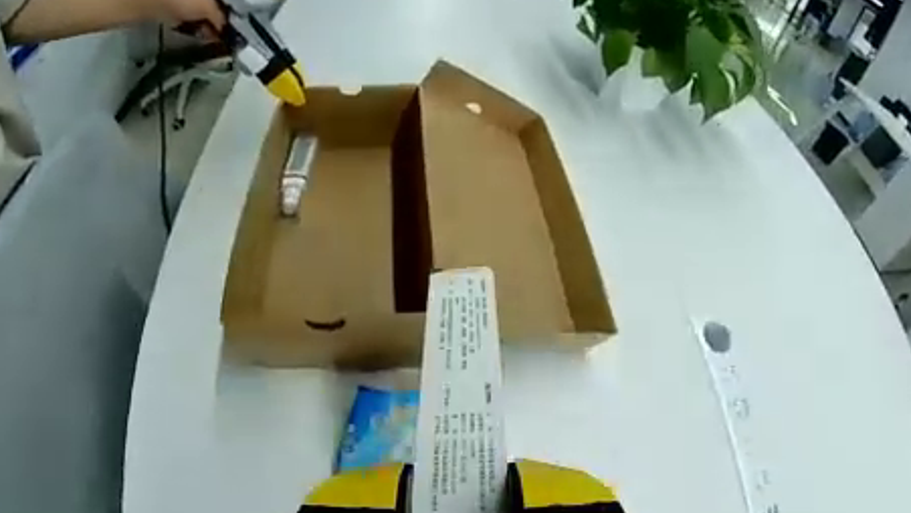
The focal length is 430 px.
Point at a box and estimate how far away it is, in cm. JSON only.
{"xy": [398, 213], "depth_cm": 44.3}
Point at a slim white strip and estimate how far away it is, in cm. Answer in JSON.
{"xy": [742, 406], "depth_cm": 36.5}
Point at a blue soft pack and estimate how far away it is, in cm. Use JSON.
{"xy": [380, 429], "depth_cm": 28.1}
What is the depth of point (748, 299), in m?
0.45
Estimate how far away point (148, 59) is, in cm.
135.1
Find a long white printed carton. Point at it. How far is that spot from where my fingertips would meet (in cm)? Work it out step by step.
Where the fingertips would meet: at (496, 450), depth ≈ 12.8 cm
Long white printed carton: at (461, 386), depth ≈ 12.9 cm
Ahead = object depth − fingertip depth = 12.9 − 12.8 = 0.1 cm
Right of the fingertips ≈ -1.1 cm
Down from the fingertips ≈ -2.1 cm
Distance = √(ahead² + right² + down²) = √(0.1² + (-1.1)² + (-2.1)²) = 2.4 cm
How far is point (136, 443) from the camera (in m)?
0.27
